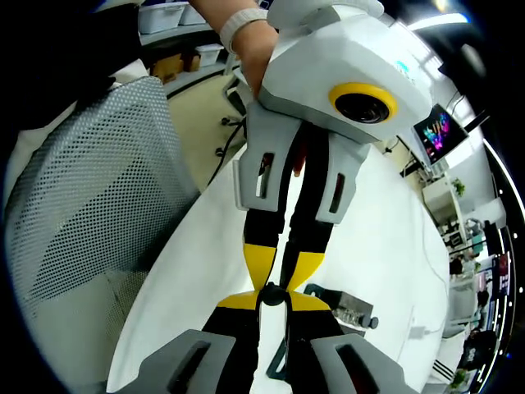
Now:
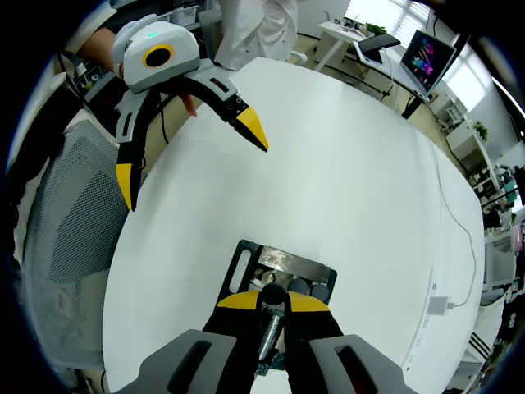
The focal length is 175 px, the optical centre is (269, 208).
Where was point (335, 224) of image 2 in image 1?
[366, 271]
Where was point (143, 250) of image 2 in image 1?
[200, 289]
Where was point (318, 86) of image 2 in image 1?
hidden
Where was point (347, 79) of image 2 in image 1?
hidden
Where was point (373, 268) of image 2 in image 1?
[382, 304]
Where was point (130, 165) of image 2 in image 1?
moved
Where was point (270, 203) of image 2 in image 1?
[330, 251]
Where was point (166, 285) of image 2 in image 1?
hidden
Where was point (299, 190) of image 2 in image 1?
[348, 243]
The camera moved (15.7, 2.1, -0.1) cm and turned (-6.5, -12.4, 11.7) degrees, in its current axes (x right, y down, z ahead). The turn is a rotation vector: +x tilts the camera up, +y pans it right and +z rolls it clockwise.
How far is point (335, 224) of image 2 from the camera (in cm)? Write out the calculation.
In image 1: (366, 271)
Lens distortion: too large to triangulate
Depth ~ 23.5 cm
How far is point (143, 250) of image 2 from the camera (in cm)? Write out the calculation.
In image 1: (200, 289)
Lens distortion: too large to triangulate
Depth ~ 19.1 cm
